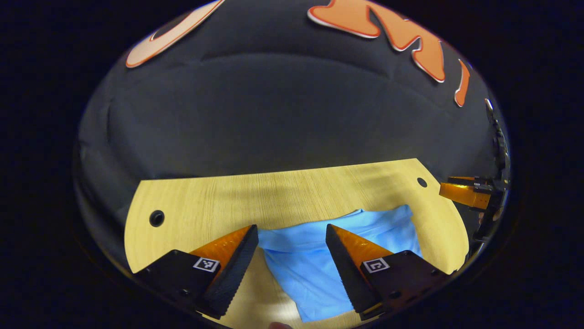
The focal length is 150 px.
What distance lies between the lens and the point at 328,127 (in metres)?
0.285

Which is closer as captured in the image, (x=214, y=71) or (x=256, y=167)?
(x=214, y=71)

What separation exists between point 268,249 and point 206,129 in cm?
28.1

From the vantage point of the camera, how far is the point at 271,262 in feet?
0.679

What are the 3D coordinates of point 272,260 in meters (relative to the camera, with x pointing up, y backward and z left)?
(-0.188, -0.210, 0.034)

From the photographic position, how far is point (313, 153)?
1.152ft

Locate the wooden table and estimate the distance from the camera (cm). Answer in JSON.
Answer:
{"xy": [205, 201], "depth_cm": 30.4}

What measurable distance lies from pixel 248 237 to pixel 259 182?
26.1 centimetres

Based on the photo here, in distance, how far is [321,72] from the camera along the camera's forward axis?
0.596 ft

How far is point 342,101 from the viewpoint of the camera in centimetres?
23.2

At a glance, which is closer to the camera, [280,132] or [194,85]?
[194,85]

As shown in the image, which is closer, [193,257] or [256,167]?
[193,257]

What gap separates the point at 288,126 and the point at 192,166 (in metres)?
0.264

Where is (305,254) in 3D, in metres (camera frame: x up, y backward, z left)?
(-0.179, -0.221, -0.027)

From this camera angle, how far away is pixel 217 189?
33.8cm

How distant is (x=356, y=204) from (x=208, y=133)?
0.382 meters

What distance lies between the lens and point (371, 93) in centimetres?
21.8

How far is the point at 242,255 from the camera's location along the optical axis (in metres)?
0.090
